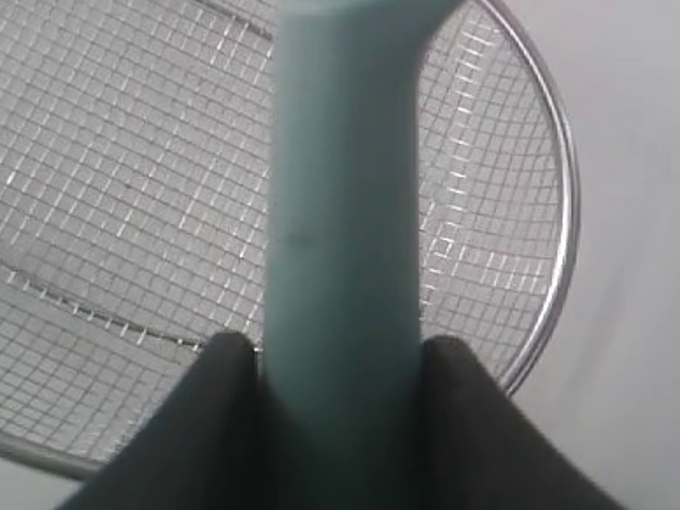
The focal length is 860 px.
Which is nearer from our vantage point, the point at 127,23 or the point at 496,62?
the point at 496,62

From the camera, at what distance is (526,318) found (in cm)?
27.8

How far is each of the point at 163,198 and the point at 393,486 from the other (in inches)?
9.42

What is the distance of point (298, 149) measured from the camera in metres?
0.10

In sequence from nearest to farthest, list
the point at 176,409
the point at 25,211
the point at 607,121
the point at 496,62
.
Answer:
the point at 176,409 < the point at 496,62 < the point at 25,211 < the point at 607,121

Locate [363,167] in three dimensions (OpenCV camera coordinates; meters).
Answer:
(0.003, -0.010, 0.099)

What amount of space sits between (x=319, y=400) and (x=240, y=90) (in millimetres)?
249

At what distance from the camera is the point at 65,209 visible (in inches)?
12.60

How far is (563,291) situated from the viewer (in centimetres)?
27.2

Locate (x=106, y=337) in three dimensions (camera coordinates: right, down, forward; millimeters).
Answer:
(-84, 29, 315)

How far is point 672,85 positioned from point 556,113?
0.10 metres

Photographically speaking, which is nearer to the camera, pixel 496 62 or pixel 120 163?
pixel 496 62

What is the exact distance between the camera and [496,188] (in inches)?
11.96

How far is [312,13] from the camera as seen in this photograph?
3.88 inches

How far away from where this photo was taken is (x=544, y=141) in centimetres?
28.2

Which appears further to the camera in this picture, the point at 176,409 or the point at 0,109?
the point at 0,109

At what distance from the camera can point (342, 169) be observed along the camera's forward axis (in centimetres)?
9.9

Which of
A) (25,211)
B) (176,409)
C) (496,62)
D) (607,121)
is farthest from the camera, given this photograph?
(607,121)

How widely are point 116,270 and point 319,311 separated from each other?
9.17 inches

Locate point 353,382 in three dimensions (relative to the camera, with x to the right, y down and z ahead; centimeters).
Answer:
(0.1, 1.4, 10.0)

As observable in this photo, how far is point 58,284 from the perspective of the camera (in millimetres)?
315

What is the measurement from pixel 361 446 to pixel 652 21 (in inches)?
12.20

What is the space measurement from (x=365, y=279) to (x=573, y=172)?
0.636 feet
